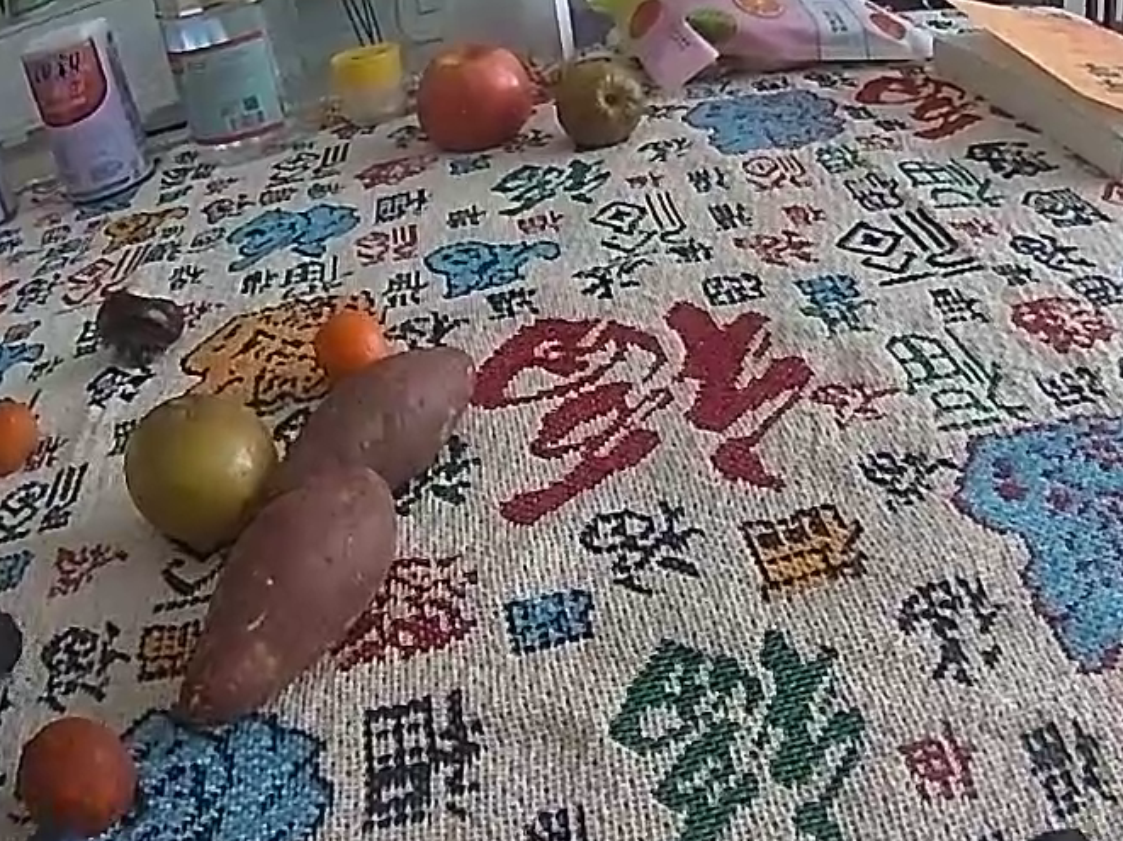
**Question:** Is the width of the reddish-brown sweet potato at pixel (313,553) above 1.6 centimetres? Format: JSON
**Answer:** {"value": true}

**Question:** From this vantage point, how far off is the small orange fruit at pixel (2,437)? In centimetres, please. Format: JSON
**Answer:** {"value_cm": 39.0}

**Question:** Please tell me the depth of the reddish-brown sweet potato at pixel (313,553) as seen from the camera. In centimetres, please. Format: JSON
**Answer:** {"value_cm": 27.9}

